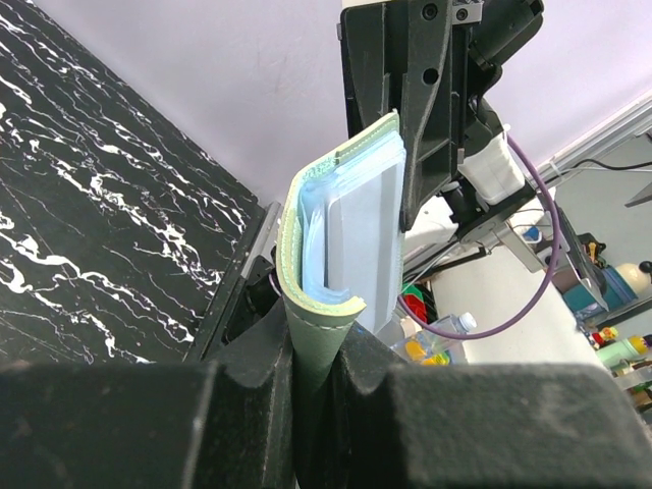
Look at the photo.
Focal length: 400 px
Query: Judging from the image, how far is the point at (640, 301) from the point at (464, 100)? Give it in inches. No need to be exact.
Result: They're about 110 inches apart.
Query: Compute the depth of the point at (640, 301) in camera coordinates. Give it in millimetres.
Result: It's roughly 2324 millimetres from the lens.
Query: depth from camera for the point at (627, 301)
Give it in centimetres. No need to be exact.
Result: Close to 235 centimetres.
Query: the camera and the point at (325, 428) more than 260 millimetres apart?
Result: no
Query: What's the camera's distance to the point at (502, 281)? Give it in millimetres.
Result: About 2783 millimetres from the camera.
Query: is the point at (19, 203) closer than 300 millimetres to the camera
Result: no
